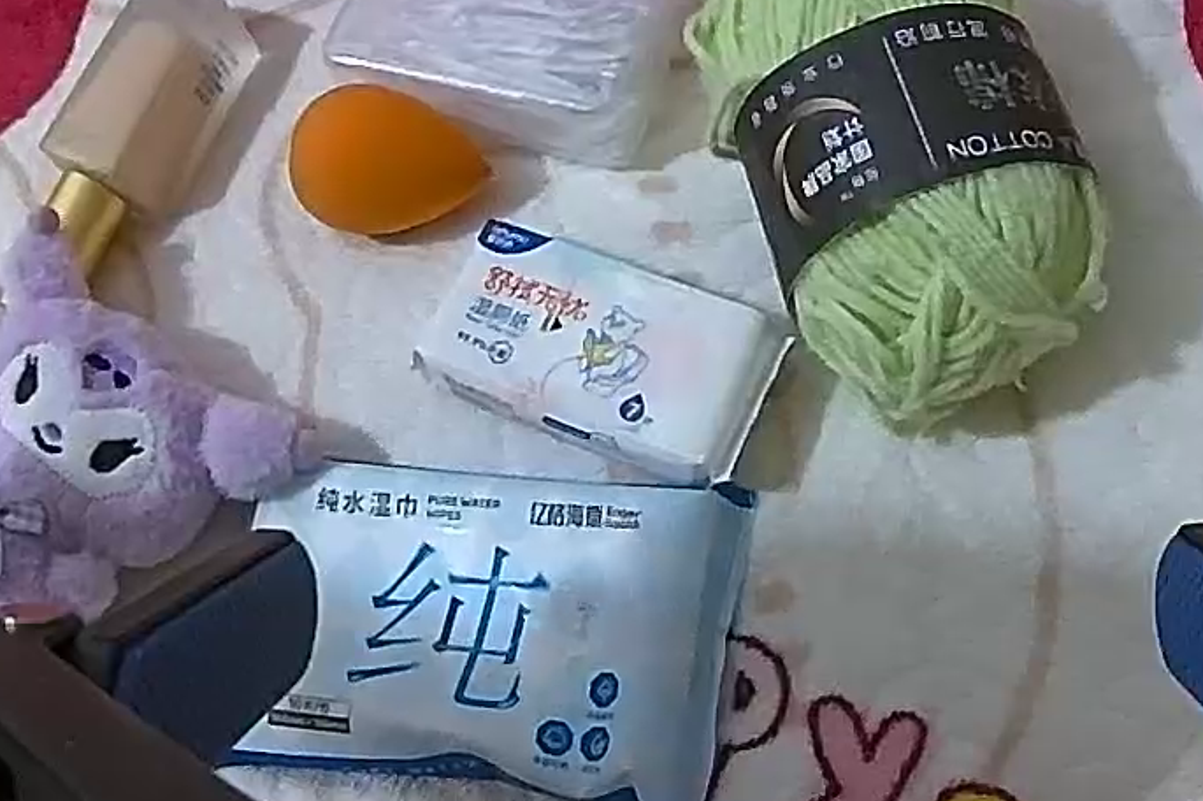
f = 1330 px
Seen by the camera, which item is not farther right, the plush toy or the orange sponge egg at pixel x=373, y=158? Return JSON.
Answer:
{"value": "the plush toy"}
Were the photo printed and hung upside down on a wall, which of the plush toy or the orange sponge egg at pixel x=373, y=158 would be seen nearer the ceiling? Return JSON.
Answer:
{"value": "the plush toy"}
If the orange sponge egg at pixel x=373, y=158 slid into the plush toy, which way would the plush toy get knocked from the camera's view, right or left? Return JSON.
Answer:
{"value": "left"}
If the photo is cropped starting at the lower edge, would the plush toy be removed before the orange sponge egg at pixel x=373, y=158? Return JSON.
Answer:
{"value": "yes"}
